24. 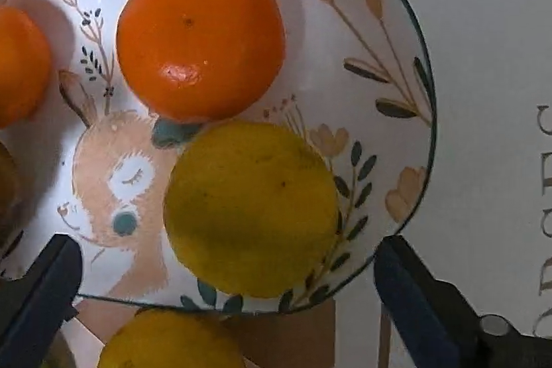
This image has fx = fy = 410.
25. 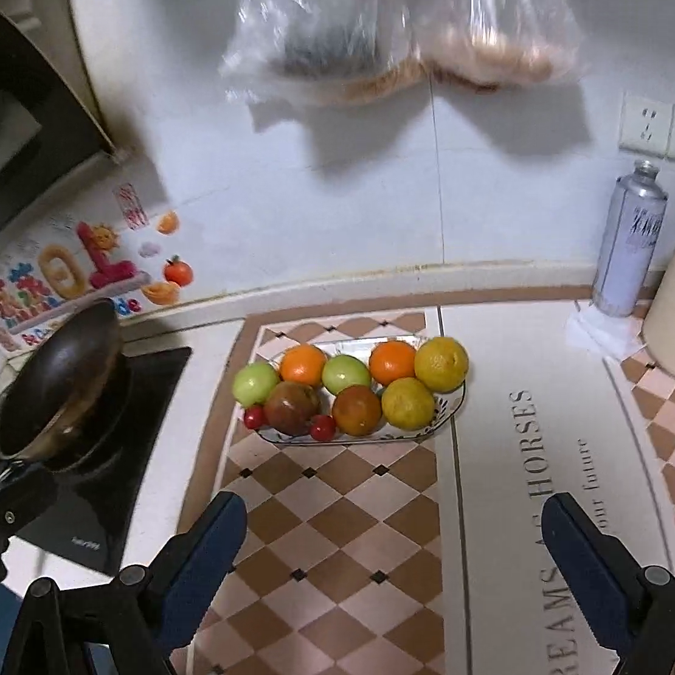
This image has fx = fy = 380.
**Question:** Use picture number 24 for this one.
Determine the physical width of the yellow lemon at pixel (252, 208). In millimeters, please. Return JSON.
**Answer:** {"result_mm": 55}

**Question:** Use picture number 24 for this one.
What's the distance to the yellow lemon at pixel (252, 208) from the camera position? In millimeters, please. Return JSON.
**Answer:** {"result_mm": 114}

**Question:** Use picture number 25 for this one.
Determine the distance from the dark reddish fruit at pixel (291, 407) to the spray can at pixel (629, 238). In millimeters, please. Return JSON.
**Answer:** {"result_mm": 492}

